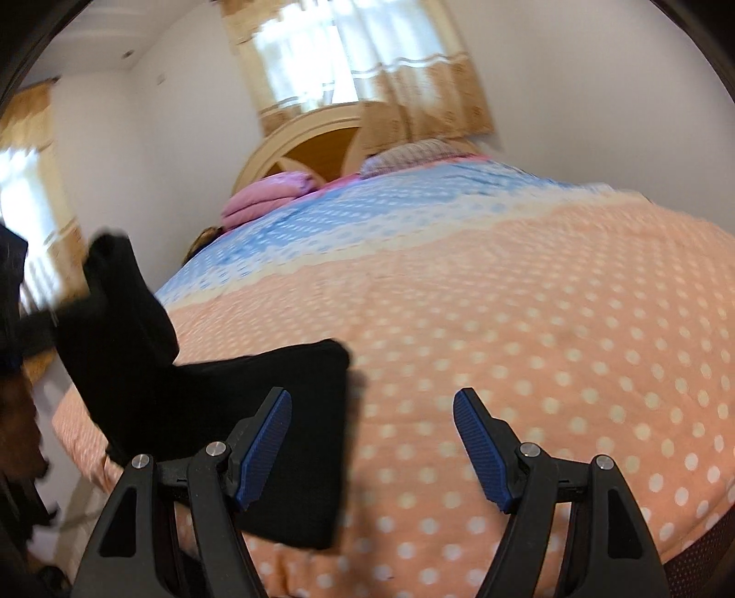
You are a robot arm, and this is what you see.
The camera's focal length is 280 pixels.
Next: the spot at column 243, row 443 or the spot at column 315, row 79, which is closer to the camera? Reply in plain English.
Between the spot at column 315, row 79 and the spot at column 243, row 443, the nearer to the camera turns out to be the spot at column 243, row 443.
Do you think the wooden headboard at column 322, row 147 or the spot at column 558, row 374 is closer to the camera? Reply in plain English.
Between the wooden headboard at column 322, row 147 and the spot at column 558, row 374, the one closer to the camera is the spot at column 558, row 374.
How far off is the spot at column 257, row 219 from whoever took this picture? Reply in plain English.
The range from the camera to the spot at column 257, row 219 is 138cm.
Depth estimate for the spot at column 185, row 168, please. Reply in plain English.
The depth of the spot at column 185, row 168 is 172cm.
